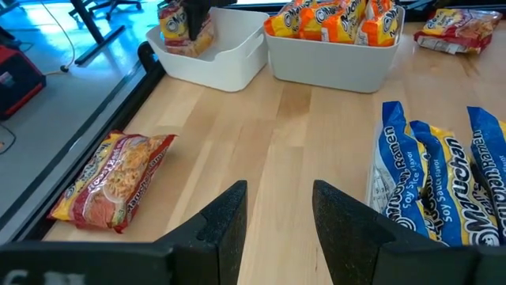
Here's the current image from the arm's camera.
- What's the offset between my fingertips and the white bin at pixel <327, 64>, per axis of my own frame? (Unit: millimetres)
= 97 to the right / 38 up / 304 forward
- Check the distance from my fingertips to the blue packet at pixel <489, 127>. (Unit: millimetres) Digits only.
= 209
